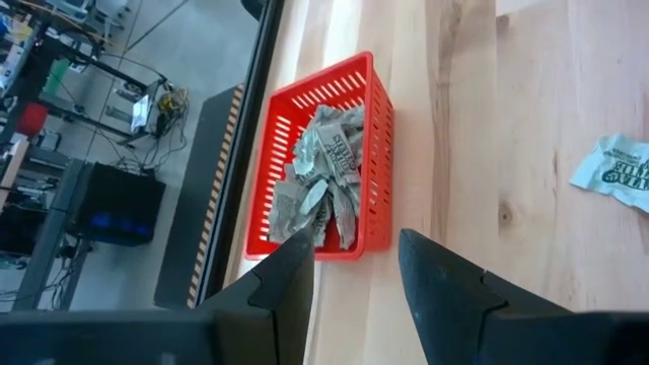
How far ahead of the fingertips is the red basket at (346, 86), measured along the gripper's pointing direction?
188 millimetres.

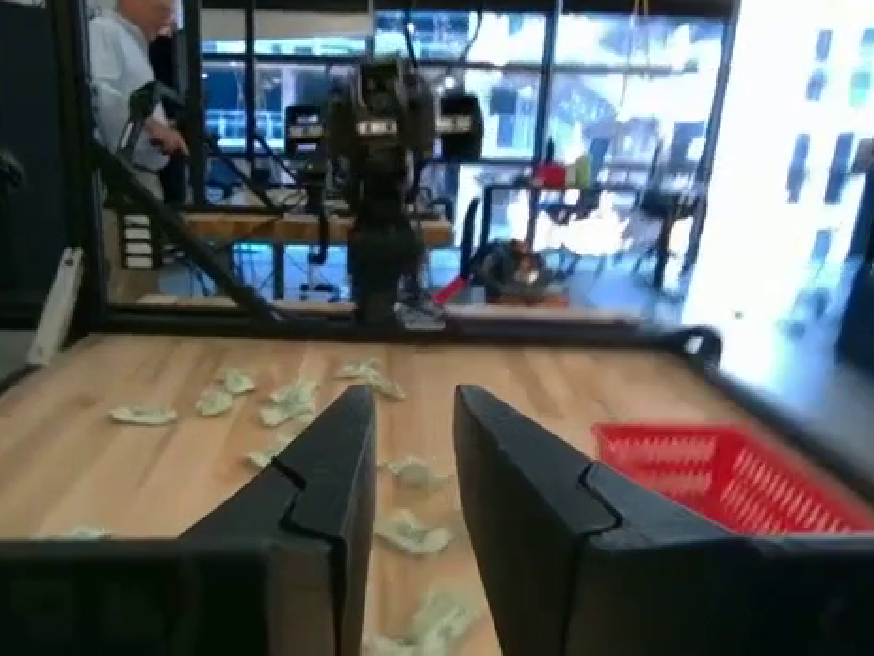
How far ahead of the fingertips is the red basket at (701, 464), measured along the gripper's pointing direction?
281 millimetres.

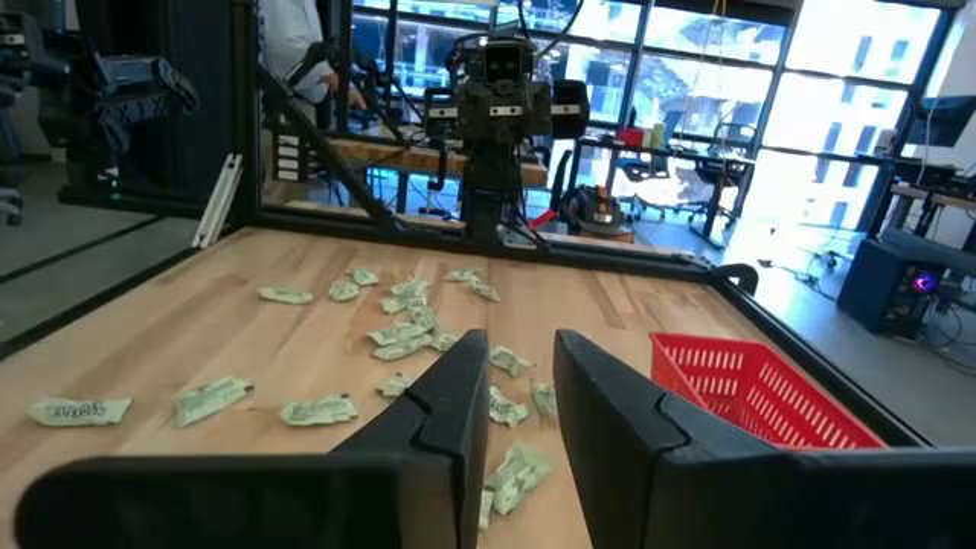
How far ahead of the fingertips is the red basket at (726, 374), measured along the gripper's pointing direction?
292 millimetres.

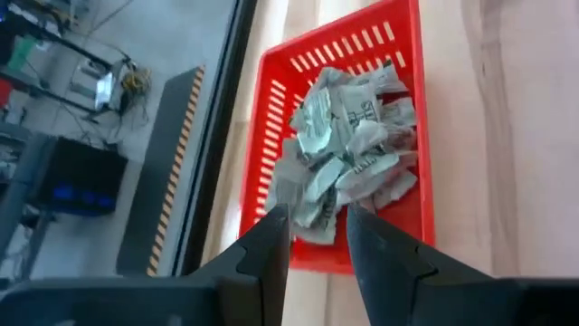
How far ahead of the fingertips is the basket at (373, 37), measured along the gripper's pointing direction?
109 millimetres.

